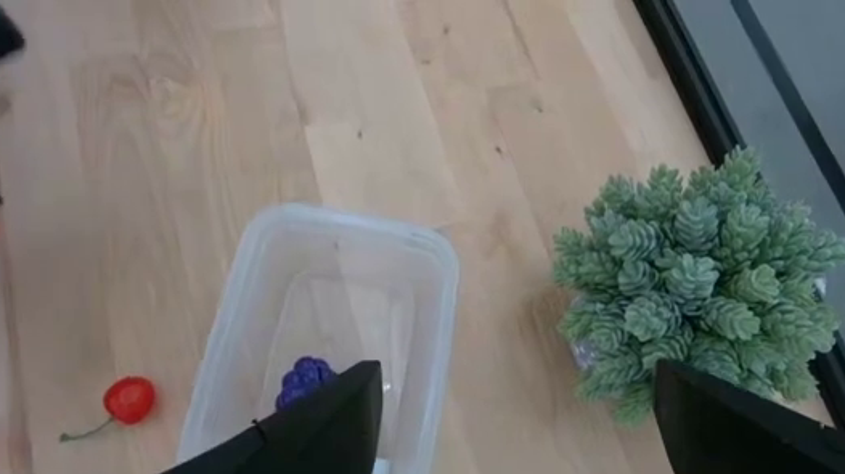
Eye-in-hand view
Would pushing the tupperware near (416, 306) to the right, as seen from the camera, move it toward the cherry near (127, 399)? No.
If you slide a sheet of paper up over the printed photo from its bottom edge, which of the tupperware near (416, 306) or the cherry near (127, 399) gets hidden first? The cherry.
If someone accidentally deleted half the image and the cherry near (127, 399) vanished, which half went, left or right? Left.
Compared with the cherry near (127, 399), does the tupperware near (416, 306) have more room between it and the photo's bottom edge? Yes.
To come at the tupperware near (416, 306) from its side facing the gripper, should you approach it from its right or left, in the camera's view? Right.
